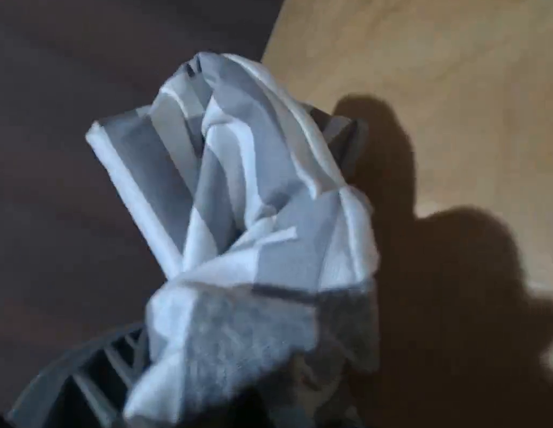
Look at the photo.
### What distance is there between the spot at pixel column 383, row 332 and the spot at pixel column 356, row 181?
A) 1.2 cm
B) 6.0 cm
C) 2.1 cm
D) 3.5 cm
B

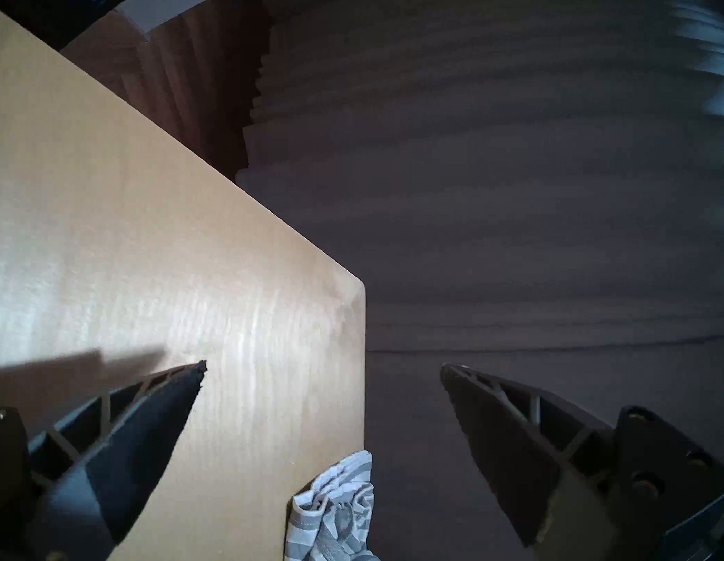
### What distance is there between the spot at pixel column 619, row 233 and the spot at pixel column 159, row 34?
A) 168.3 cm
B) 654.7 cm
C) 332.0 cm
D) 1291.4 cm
A

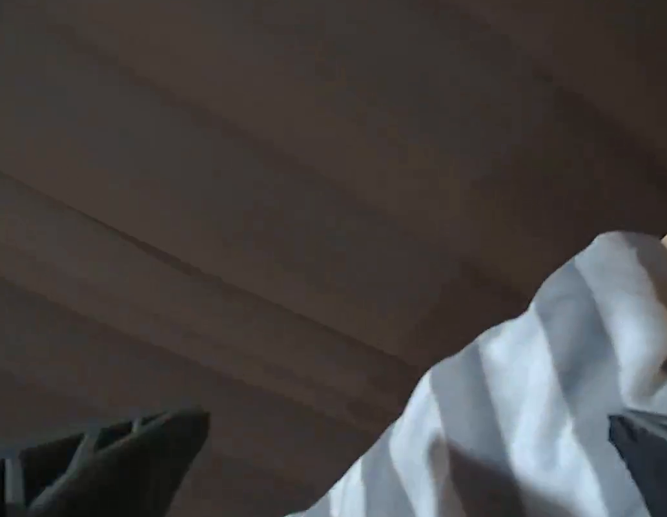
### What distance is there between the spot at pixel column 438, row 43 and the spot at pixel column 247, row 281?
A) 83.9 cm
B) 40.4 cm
B

